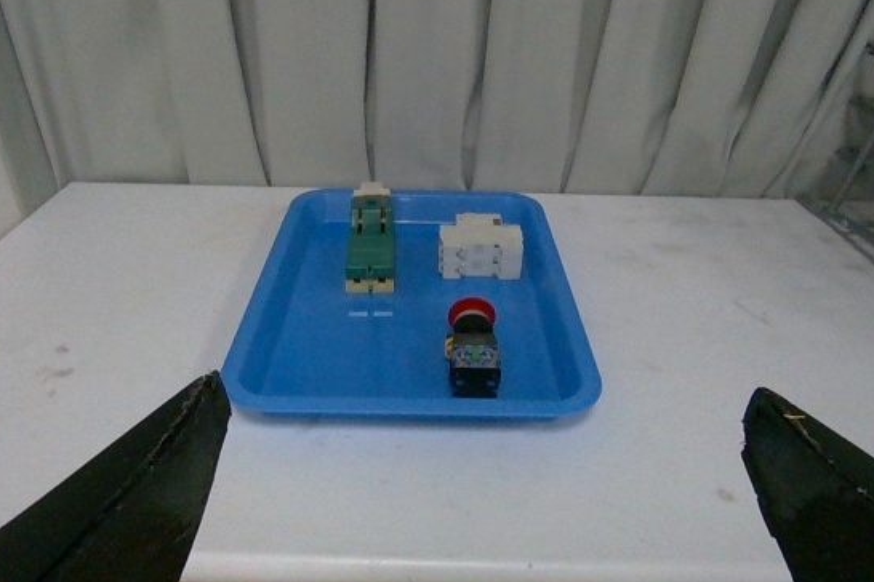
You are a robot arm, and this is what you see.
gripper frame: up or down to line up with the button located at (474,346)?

Down

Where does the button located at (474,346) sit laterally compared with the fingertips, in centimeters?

Right 3.4 cm

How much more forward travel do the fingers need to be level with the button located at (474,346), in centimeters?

29.3 cm

